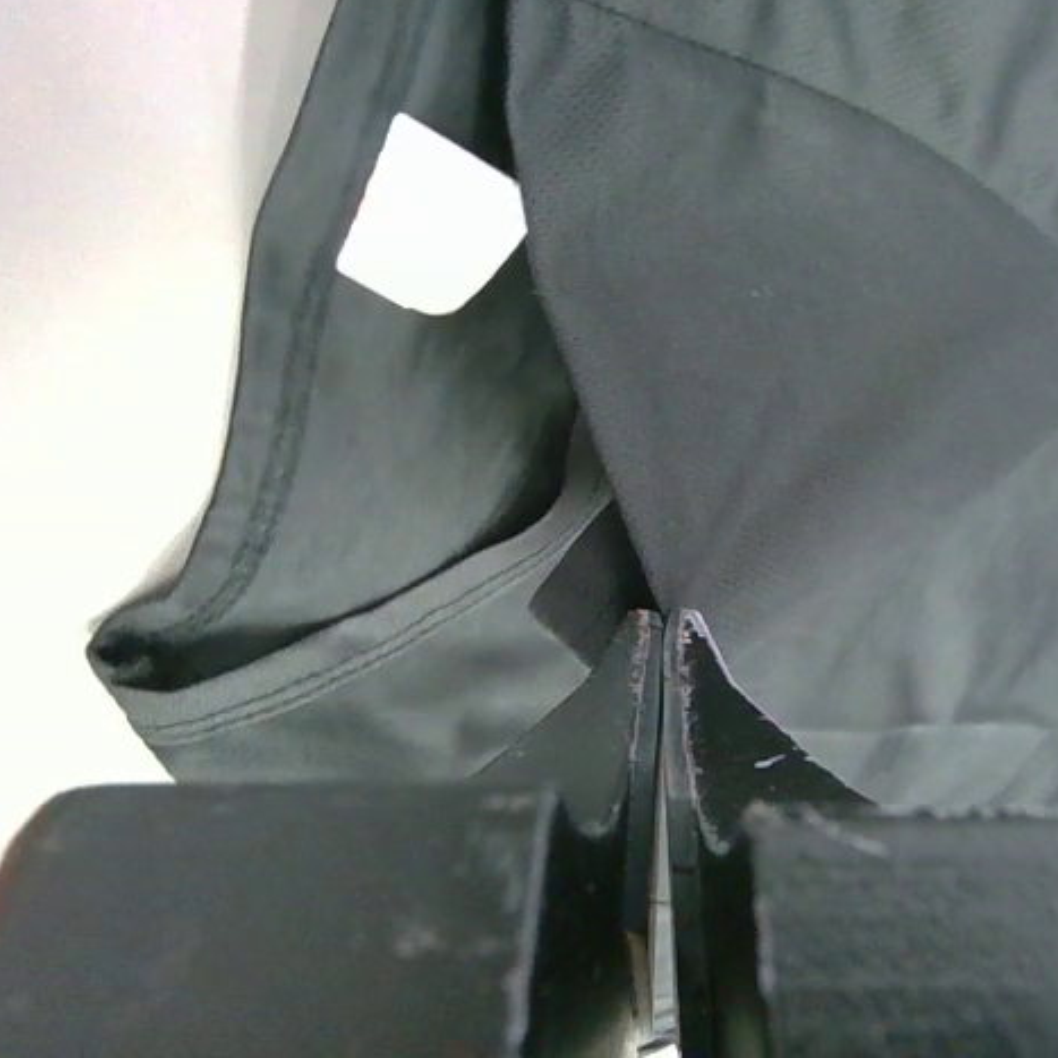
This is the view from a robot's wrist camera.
Report the depth value at the white neck label. Round it. Answer: 15 cm
Would a 3.7 cm slot accommodate the white neck label widthwise? True or false? Answer: True
